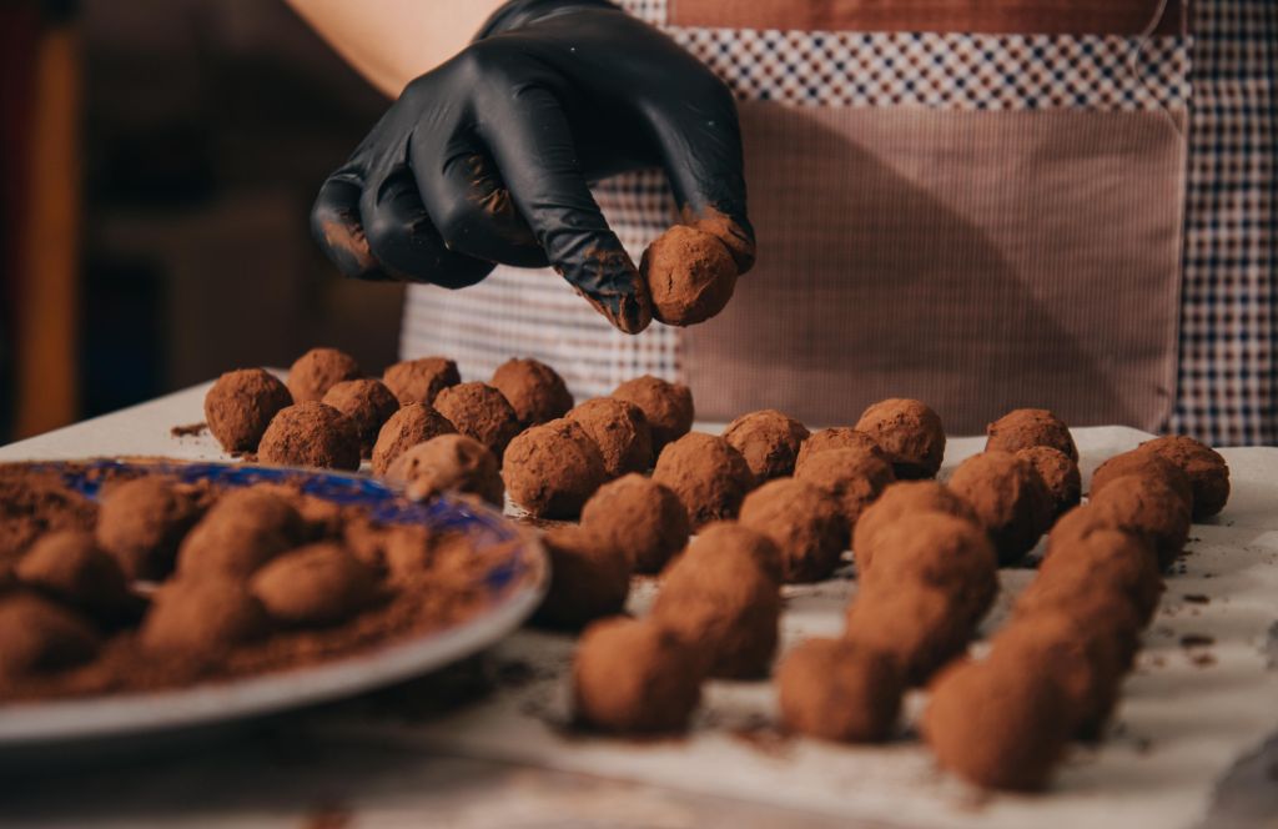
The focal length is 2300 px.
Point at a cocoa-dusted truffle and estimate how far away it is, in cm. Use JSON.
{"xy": [999, 724], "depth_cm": 48.2}
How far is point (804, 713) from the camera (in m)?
0.50
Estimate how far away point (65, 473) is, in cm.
61.6
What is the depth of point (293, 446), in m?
0.70
